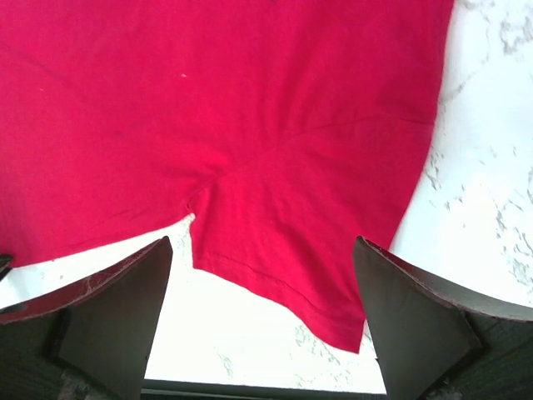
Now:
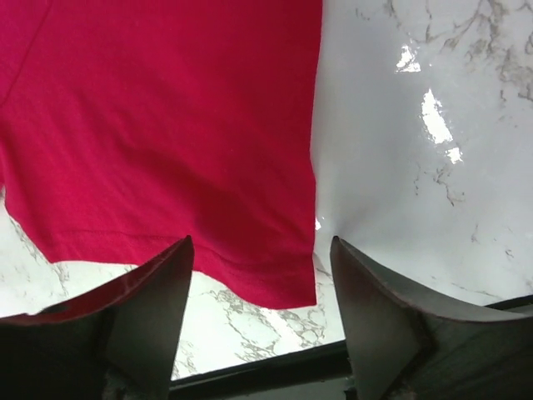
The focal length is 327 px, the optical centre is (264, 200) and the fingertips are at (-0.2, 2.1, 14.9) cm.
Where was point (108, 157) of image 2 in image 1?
[266, 222]
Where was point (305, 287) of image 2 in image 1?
[354, 340]
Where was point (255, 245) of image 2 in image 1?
[332, 302]
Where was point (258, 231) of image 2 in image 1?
[337, 294]
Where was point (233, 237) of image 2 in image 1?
[321, 293]
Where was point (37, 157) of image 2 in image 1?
[222, 207]
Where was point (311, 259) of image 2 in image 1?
[363, 324]
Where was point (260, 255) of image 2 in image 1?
[334, 309]
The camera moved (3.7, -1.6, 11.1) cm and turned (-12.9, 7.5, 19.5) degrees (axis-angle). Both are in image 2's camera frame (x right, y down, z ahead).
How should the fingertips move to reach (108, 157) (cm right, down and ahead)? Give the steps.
Match in image 1: (266, 222)
Lens distortion: small
Corrected for the turn = (266, 222) rotated by (12.9, -7.5, -19.5) degrees = (218, 155)
Shift in x = 218 - 108 = 110 px
Pixels from centre = 218 - 264 = -46 px
Depth = (focal length × move right - pixels from centre × move ahead) / shift = (327 × 3.7 - (-46) × 11.1) / 110 = (1209.9 - (-510.6)) / 110 = 1720.5 / 110 = 15.6 cm
Right of the camera = (x - centre x) × depth / focal length = (108 - 264) × 15.6 / 327 = -7.4 cm
Down from the camera = (y - centre y) × depth / focal length = (157 - 200) × 15.6 / 327 = -2.1 cm
Offset = (right, down, depth) - fingertips = (-7.4, -2.1, 15.6) - (-0.2, 2.1, 14.9) = (-7.2, -4.2, 0.7) cm
Would the fingertips close on that exact spot? no
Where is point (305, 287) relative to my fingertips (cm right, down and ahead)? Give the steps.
Match in image 1: (354, 340)
Lens distortion: small
Corrected for the turn = (354, 340) rotated by (12.9, -7.5, -19.5) degrees = (332, 230)
Shift in y = 230 - 287 = -57 px
Pixels from centre = 230 - 200 = 30 px
Depth = (focal length × move down - pixels from centre × move ahead) / shift = (327 × (-1.6) - 30 × 11.1) / (-57) = (-523.2 - 333) / (-57) = -856.2 / (-57) = 15.0 cm
Right of the camera = (x - centre x) × depth / focal length = (305 - 264) × 15.0 / 327 = 1.9 cm
Down from the camera = (y - centre y) × depth / focal length = (287 - 200) × 15.0 / 327 = 4.0 cm
Offset = (right, down, depth) - fingertips = (1.9, 4.0, 15.0) - (-0.2, 2.1, 14.9) = (2.1, 1.9, 0.1) cm
Would the fingertips close on that exact spot? maybe
